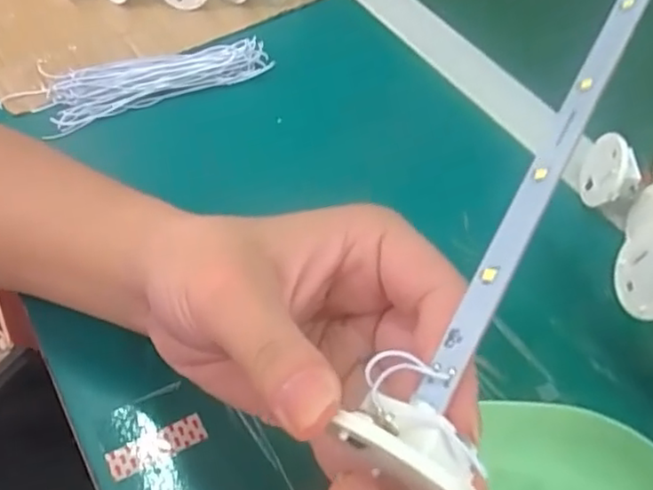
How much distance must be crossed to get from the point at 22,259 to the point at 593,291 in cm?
28.9

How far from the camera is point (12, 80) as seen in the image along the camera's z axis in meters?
0.375

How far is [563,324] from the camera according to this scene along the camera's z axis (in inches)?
13.25

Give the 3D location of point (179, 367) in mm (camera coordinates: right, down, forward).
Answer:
(-54, 45, 224)

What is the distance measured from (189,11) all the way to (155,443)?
1.025ft

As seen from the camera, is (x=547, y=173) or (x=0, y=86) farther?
(x=0, y=86)

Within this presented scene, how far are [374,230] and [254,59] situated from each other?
25.0 cm

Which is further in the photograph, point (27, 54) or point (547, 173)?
point (27, 54)

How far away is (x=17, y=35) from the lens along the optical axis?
412 millimetres

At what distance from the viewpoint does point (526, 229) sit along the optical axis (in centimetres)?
17.5

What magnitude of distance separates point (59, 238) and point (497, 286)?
164 mm

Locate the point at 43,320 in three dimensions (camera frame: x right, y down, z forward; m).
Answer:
(-0.136, 0.037, 0.282)

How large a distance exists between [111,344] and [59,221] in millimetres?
75

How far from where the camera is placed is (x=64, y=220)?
0.237m

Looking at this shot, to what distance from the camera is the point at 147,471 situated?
261mm

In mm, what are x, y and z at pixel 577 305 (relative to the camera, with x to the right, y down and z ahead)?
(121, 30, 352)

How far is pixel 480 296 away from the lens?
16.9 cm

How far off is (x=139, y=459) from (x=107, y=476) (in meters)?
0.015

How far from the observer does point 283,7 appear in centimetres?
46.0

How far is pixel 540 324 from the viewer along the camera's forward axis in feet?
1.088
